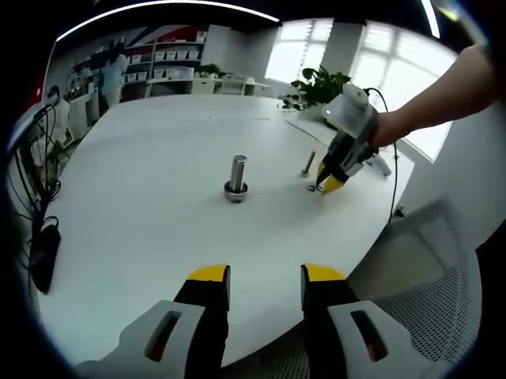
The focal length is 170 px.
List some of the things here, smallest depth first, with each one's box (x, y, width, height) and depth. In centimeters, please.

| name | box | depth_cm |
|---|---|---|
| silver metal bolt | [224, 155, 24, 47] | 24.2 |
| green potted plant | [283, 66, 68, 52] | 79.9 |
| white storage bin | [178, 68, 16, 12] | 220.7 |
| white cabinet | [191, 79, 24, 16] | 224.7 |
| green potted plant | [196, 63, 25, 15] | 242.7 |
| white cabinet | [245, 84, 29, 14] | 250.6 |
| white storage bin | [153, 69, 11, 10] | 302.7 |

